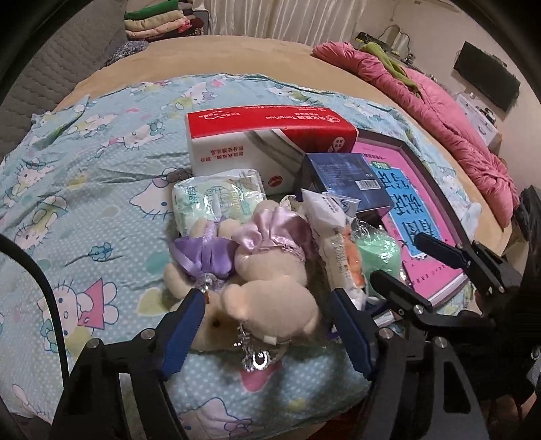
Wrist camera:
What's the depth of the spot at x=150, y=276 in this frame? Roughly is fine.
That's 0.16 meters.
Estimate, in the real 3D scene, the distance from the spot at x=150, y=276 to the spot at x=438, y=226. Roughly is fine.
Approximately 0.41 meters.
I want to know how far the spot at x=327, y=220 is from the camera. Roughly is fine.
The camera is 0.12 meters from the spot at x=327, y=220.
